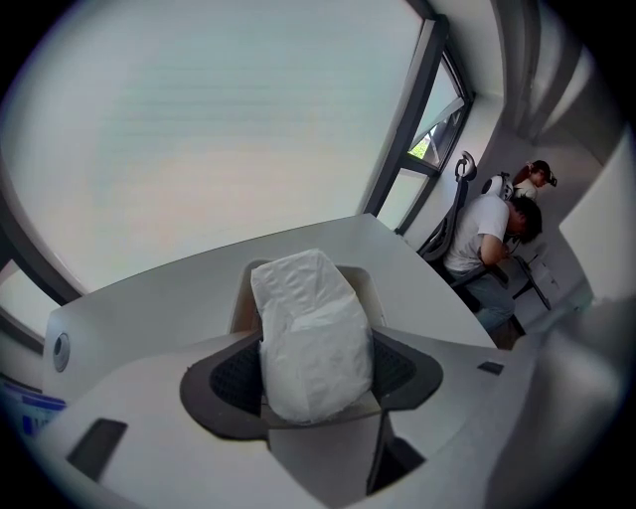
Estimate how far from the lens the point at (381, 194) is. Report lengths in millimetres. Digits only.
771

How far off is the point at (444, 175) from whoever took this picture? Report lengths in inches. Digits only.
36.4

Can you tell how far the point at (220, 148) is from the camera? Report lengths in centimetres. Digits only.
34.4

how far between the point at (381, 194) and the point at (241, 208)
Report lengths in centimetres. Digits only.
71.3

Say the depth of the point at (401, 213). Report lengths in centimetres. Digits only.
126.3

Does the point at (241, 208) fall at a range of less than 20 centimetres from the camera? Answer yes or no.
No.

